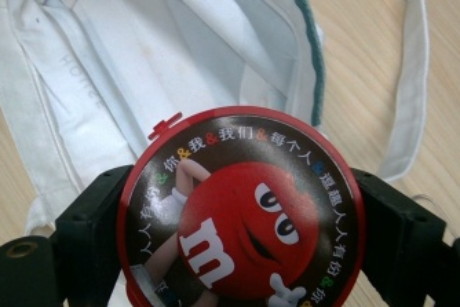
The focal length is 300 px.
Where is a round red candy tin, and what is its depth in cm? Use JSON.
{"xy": [241, 209], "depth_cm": 7.4}
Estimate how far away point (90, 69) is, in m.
0.25
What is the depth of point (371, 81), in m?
0.27
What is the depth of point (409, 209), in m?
0.07
